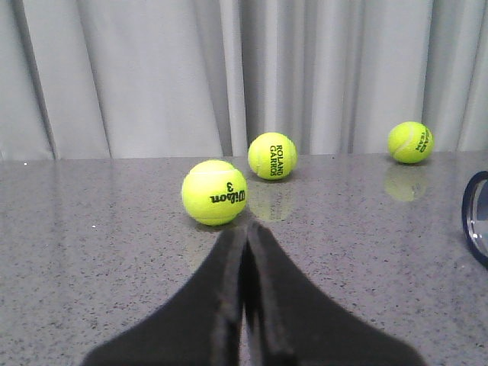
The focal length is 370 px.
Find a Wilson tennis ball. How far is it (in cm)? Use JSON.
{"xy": [214, 187], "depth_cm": 36.1}
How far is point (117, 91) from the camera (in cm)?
63.1
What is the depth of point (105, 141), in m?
0.657
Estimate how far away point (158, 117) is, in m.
0.646
